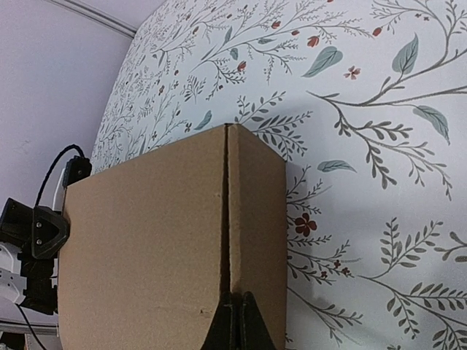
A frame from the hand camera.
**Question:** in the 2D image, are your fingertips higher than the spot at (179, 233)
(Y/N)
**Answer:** N

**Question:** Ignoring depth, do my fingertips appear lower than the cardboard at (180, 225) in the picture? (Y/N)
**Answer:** Y

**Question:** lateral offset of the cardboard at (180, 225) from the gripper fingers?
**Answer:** Left by 2.9 cm

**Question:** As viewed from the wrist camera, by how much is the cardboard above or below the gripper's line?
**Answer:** Up by 1.0 cm

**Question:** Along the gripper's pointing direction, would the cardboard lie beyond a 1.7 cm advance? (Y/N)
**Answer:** Y

